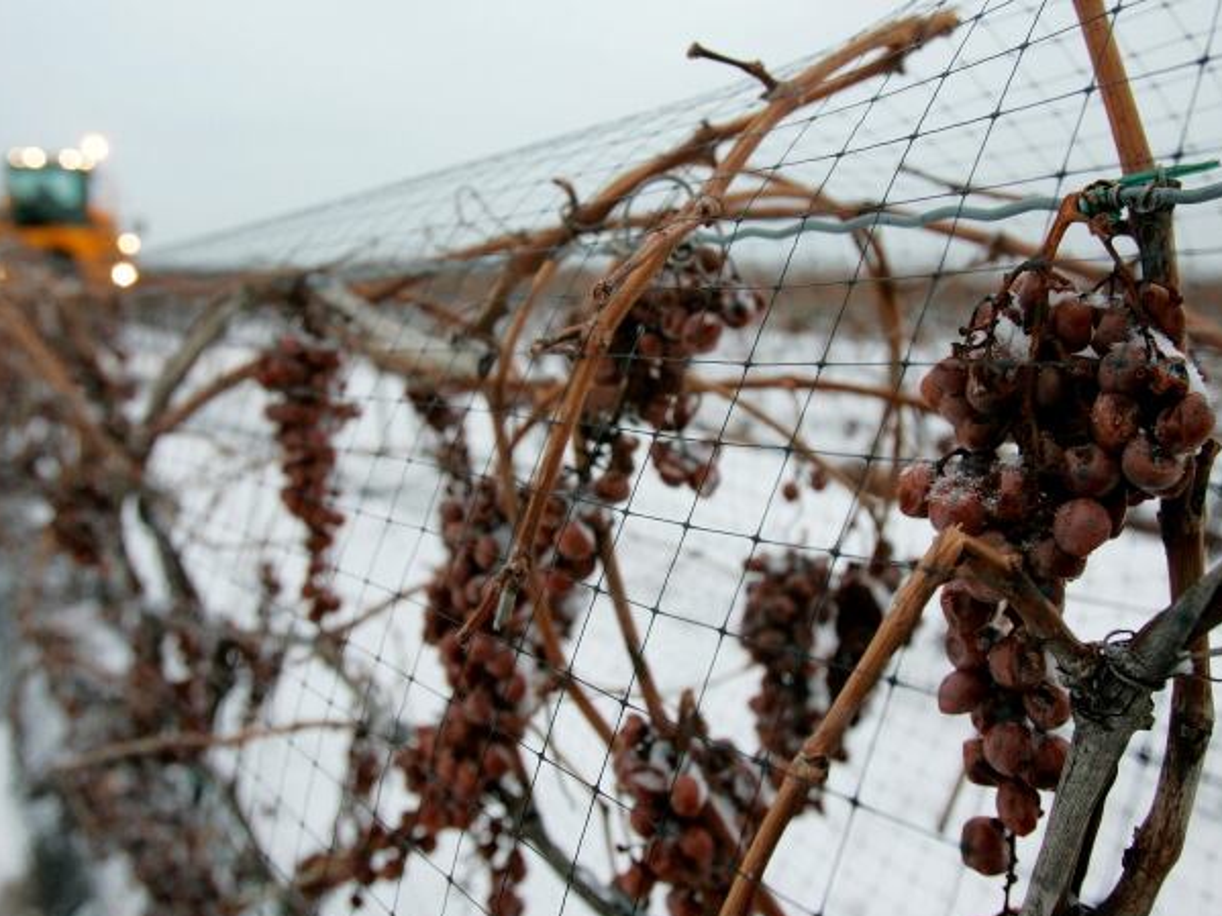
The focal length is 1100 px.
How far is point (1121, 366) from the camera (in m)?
0.312
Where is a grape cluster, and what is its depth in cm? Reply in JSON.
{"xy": [1045, 506], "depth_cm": 33.0}
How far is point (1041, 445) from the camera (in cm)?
33.1
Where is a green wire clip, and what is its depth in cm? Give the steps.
Pixel: (1137, 180)
Edges: (1080, 205), (1220, 162)
Apparent size = √((1220 - 1080)² + (205 - 162)²) = 146 px
Physical size ≈ 4.6 cm
Distance = focal length · physical size / apparent size = 1100 · 4.6 / 146 = 34.7 cm
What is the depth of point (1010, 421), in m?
0.340
